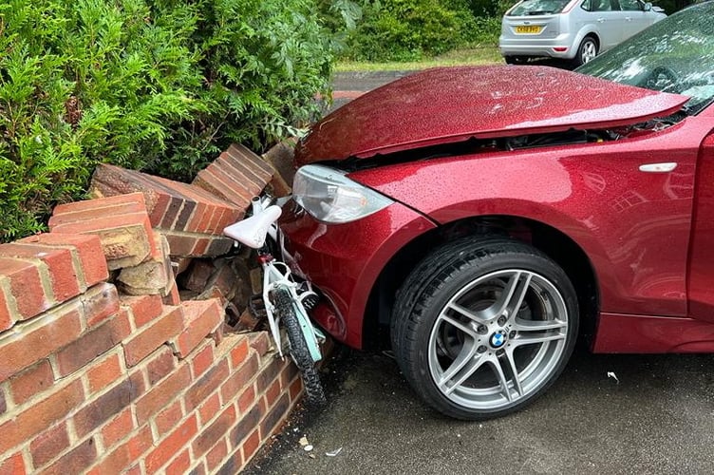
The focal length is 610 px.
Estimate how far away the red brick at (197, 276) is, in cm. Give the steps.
Endpoints: (207, 259), (190, 291)
Physical size ~ 15.7 cm
Size in the image = sqrt((207 - 190)**2 + (291 - 259)**2) = 36 px
Distance from the camera = focal length * physical size / size in the image = 610 * 15.7 / 36 = 266.0 cm
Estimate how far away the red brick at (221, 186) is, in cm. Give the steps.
Endpoints: (197, 174), (250, 201)
Physical size ~ 27.4 cm
Size in the image = sqrt((250 - 197)**2 + (201 - 174)**2) = 59 px
Distance from the camera = focal length * physical size / size in the image = 610 * 27.4 / 59 = 283.3 cm
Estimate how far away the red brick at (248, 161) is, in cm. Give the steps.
Endpoints: (229, 147), (273, 176)
Physical size ~ 27.4 cm
Size in the image = sqrt((273 - 229)**2 + (176 - 147)**2) = 53 px
Distance from the camera = focal length * physical size / size in the image = 610 * 27.4 / 53 = 315.4 cm
